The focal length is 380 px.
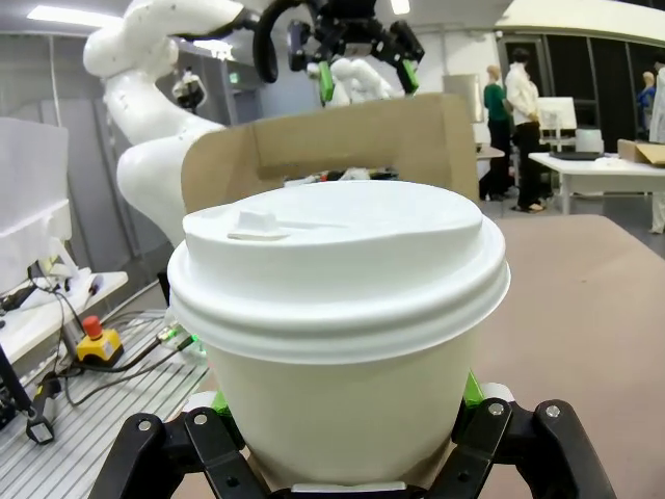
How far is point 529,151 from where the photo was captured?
356.6 centimetres

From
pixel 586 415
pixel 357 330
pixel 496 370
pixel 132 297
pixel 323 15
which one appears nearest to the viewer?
pixel 357 330

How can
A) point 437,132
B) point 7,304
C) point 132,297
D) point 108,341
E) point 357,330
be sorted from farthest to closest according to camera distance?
point 132,297 > point 7,304 > point 108,341 > point 437,132 > point 357,330

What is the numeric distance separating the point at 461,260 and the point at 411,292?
0.045 feet

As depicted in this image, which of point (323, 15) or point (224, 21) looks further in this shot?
point (224, 21)

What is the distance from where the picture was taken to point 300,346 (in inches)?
2.51

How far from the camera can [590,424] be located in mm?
213

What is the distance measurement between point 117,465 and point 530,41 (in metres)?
6.609

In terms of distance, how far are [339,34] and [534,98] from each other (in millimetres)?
4007

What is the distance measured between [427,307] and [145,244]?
4.197 metres

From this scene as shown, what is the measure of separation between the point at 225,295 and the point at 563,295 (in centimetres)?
44.2

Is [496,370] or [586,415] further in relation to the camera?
[496,370]

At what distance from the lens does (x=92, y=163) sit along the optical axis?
3.003 m

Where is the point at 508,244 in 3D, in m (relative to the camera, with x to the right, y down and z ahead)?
(0.293, -0.021, 0.585)

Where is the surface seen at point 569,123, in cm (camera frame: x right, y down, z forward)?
(298.4, -168.9, 390.0)

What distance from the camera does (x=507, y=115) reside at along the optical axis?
150.99 inches

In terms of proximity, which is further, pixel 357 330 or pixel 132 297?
pixel 132 297

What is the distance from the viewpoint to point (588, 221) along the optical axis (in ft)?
2.031

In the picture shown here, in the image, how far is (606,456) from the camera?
182 millimetres

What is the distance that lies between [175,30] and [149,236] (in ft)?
11.922

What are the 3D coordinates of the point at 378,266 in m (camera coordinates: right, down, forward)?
(0.008, 0.002, 0.065)

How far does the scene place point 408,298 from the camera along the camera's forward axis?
65mm

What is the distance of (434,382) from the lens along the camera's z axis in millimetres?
77
